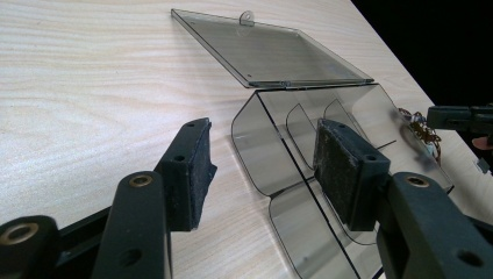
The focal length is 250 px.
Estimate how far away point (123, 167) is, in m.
0.139
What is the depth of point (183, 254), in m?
0.132
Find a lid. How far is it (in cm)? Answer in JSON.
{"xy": [271, 56], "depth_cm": 27.2}
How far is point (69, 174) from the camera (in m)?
0.124
